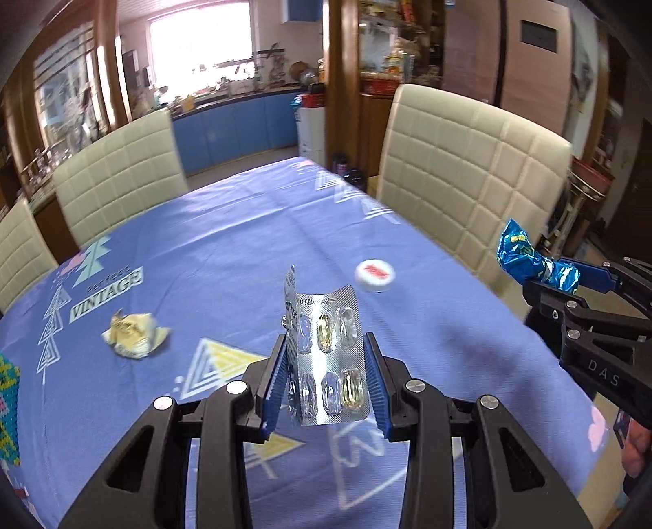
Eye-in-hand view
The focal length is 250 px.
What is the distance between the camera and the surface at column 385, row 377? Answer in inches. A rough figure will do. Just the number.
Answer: 3
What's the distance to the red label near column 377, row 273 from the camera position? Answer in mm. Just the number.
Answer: 269
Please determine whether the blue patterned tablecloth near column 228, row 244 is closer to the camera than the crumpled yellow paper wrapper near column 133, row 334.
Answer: Nope.
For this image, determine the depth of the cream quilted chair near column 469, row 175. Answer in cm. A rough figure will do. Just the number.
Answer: 39
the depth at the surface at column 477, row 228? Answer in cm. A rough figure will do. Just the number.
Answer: 41
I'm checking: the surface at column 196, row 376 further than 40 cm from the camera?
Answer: Nope.
